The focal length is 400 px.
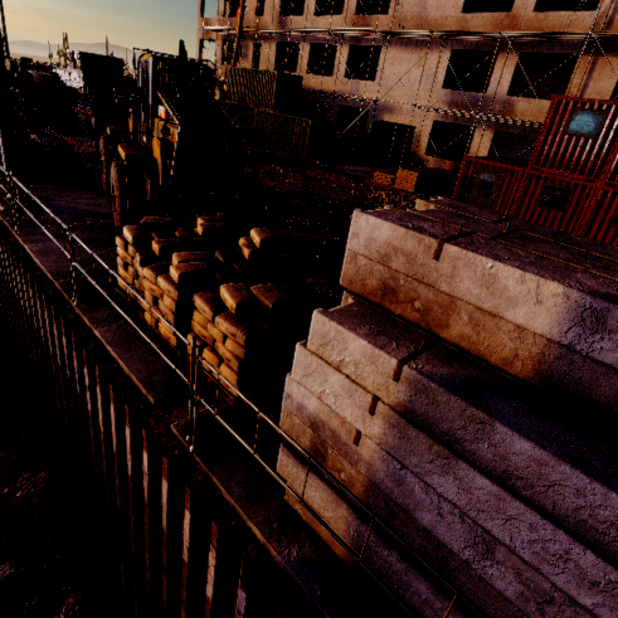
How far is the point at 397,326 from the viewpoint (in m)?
3.38

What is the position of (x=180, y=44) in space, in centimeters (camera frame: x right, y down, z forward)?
(-284, -586, 843)

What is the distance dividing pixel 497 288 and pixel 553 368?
2.07 feet

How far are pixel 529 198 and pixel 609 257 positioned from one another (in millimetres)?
14013

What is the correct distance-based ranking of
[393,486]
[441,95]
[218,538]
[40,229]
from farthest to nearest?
1. [441,95]
2. [40,229]
3. [218,538]
4. [393,486]

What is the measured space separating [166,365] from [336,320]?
11.7ft

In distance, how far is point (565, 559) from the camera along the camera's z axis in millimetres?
2427

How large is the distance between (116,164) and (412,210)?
24.9 feet

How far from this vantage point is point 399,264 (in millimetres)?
3399

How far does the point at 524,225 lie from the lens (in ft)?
13.2

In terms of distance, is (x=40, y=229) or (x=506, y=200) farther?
(x=506, y=200)

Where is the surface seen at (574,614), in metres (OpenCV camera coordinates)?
(1.52, 1.74, 2.49)

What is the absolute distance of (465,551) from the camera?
2922 mm

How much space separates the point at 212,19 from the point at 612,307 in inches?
1809

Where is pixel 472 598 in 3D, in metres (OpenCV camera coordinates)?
(1.14, 2.01, 3.00)

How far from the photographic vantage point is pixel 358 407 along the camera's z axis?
3282 mm

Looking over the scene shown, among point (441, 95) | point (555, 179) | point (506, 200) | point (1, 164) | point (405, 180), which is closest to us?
point (1, 164)

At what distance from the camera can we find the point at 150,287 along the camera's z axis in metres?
6.16

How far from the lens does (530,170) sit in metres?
15.2

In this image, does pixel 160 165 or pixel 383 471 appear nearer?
pixel 383 471

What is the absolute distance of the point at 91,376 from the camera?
626cm

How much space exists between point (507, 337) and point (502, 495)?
103 centimetres

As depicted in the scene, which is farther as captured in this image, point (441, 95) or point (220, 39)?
point (220, 39)
